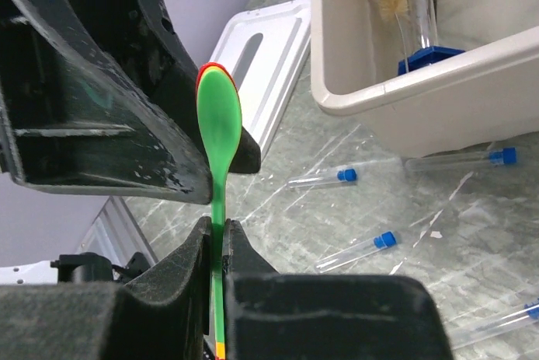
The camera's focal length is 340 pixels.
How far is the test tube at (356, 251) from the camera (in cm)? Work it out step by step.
Physical size ≈ 8.5 cm
Edges: (315, 268), (395, 236)
Size in the image = √((395 − 315)² + (268 − 236)²) = 86 px
Depth = focal length × physical size ÷ size in the image = 340 × 8.5 ÷ 86 = 33.6 cm
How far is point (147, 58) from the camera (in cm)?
15.0
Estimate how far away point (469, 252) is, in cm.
27.4
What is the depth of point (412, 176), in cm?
32.6
